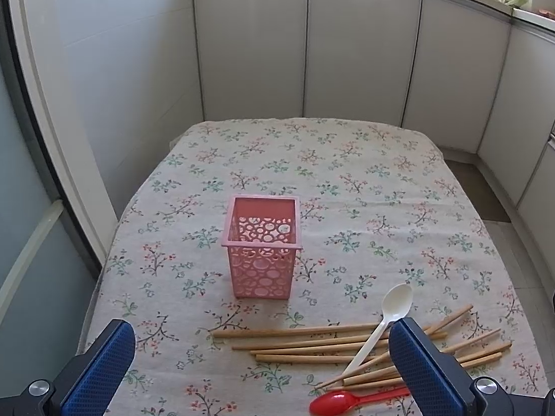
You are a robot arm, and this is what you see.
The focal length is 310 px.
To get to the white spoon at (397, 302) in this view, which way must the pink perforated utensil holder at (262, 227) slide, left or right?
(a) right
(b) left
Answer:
a
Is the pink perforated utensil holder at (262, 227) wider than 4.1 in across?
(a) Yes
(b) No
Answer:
b
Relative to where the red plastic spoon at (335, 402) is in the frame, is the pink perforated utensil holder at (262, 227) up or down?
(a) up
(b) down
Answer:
a
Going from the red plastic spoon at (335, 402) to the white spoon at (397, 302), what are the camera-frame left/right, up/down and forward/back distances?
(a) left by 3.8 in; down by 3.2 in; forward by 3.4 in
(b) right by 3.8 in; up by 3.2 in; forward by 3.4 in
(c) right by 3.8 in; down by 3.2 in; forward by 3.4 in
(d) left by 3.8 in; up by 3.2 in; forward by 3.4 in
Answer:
b
